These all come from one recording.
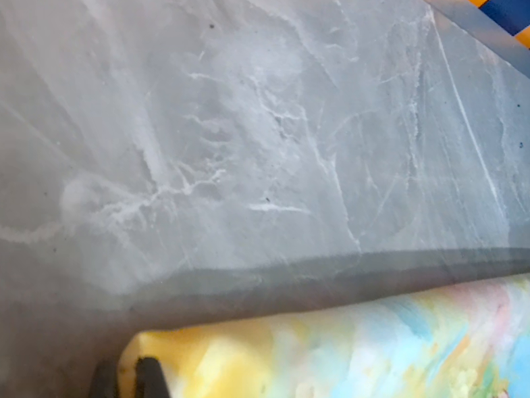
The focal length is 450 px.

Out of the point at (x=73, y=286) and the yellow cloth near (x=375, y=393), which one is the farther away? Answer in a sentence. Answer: Ranking the point at (x=73, y=286) and the yellow cloth near (x=375, y=393) by depth, the farther comes out as the yellow cloth near (x=375, y=393).
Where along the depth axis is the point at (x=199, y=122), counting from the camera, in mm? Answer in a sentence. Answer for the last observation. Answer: The distance between the lens and the point at (x=199, y=122) is 127 mm.
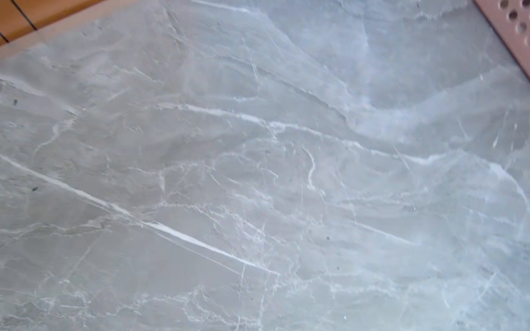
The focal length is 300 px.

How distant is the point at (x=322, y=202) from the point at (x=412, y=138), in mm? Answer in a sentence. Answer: The Euclidean distance from the point at (x=412, y=138) to the point at (x=322, y=202) measures 111 mm.
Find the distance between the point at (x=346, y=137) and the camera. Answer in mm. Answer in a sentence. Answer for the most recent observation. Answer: The point at (x=346, y=137) has a depth from the camera of 313 mm.
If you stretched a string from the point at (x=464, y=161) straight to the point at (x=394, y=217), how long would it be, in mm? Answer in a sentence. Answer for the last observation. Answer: The real-world distance between the point at (x=464, y=161) and the point at (x=394, y=217) is approximately 89 mm.
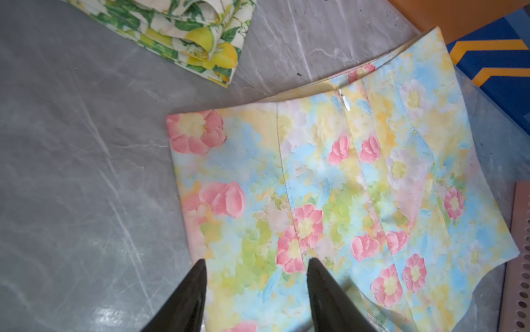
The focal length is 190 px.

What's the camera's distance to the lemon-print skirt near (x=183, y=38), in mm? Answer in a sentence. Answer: In camera coordinates, the lemon-print skirt near (x=183, y=38) has a depth of 134 mm.
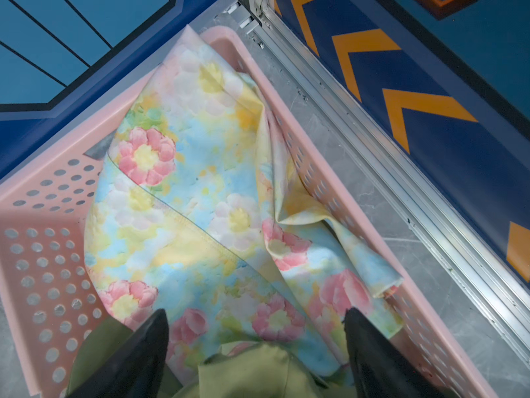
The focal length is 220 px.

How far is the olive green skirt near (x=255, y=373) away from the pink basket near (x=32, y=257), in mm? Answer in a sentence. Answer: The segment joining the olive green skirt near (x=255, y=373) and the pink basket near (x=32, y=257) has a length of 210 mm.
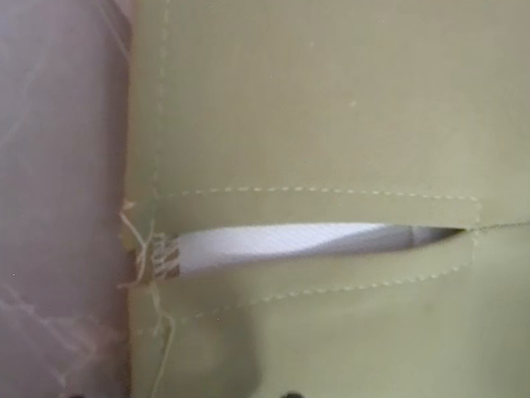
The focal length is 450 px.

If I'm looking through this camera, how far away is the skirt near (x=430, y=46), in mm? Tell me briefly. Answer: The depth of the skirt near (x=430, y=46) is 108 mm.
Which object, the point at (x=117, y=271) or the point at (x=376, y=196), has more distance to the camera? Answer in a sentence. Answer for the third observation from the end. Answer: Of the point at (x=117, y=271) and the point at (x=376, y=196), the one sitting further away is the point at (x=376, y=196).
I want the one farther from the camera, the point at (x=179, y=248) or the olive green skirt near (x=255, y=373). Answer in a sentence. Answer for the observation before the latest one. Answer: Of the two, the point at (x=179, y=248) and the olive green skirt near (x=255, y=373), the farther is the point at (x=179, y=248).
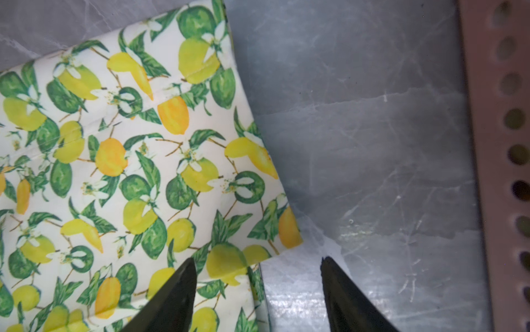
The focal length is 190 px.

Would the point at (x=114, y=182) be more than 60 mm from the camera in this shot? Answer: Yes.
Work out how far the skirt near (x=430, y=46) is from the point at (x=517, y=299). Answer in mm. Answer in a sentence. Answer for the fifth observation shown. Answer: Taking depth into account, the skirt near (x=430, y=46) and the point at (x=517, y=299) are 67 mm apart.
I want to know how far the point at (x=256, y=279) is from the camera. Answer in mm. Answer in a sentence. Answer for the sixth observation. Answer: By my estimate, the point at (x=256, y=279) is 122 mm from the camera.
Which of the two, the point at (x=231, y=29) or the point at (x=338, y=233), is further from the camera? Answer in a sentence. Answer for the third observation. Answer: From the camera's viewpoint, the farther of the point at (x=231, y=29) and the point at (x=338, y=233) is the point at (x=338, y=233).
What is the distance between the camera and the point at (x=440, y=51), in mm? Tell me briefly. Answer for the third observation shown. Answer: The point at (x=440, y=51) sits 258 mm from the camera.
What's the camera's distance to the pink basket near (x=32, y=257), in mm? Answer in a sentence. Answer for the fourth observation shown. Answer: By my estimate, the pink basket near (x=32, y=257) is 187 mm from the camera.
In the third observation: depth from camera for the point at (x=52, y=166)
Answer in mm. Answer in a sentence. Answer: In camera coordinates, the point at (x=52, y=166) has a depth of 127 mm.
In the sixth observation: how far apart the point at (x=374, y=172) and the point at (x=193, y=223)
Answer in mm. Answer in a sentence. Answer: The segment joining the point at (x=374, y=172) and the point at (x=193, y=223) has a length of 116 mm.
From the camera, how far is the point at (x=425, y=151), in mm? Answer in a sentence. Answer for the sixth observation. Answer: The camera is separated from the point at (x=425, y=151) by 108 mm.
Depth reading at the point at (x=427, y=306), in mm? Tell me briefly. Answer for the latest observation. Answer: The point at (x=427, y=306) is at a depth of 108 mm.
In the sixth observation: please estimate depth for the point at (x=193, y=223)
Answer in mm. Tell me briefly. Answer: The depth of the point at (x=193, y=223) is 118 mm.
